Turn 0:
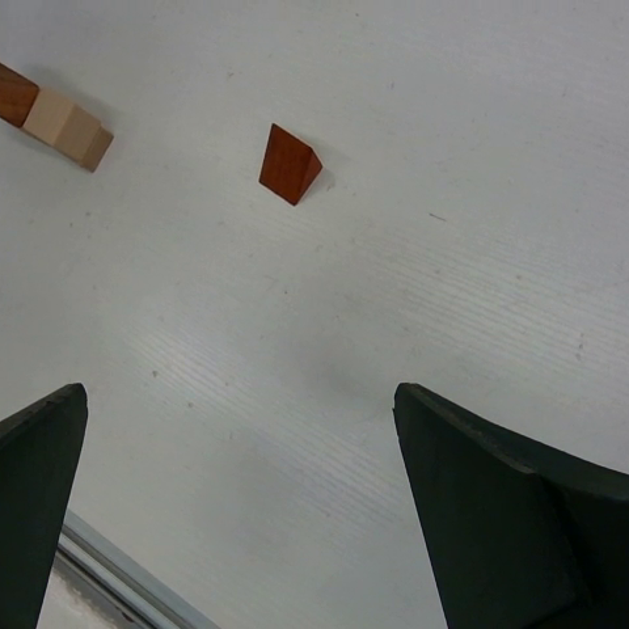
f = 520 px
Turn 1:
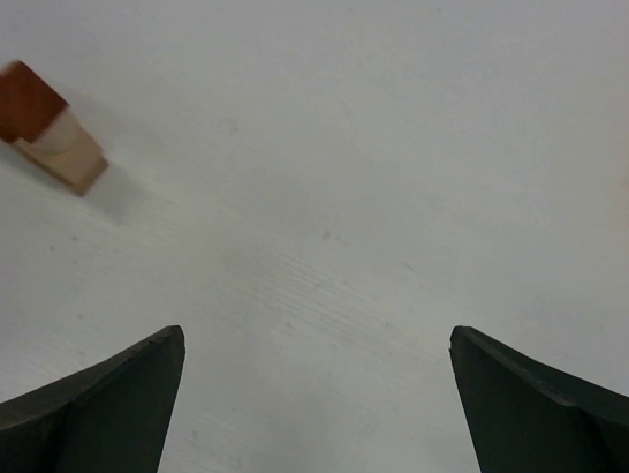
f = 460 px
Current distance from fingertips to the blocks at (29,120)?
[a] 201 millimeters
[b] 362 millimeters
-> a
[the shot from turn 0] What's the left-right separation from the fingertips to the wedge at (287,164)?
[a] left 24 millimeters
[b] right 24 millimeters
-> b
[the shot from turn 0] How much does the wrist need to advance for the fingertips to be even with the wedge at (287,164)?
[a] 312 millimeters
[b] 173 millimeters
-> b
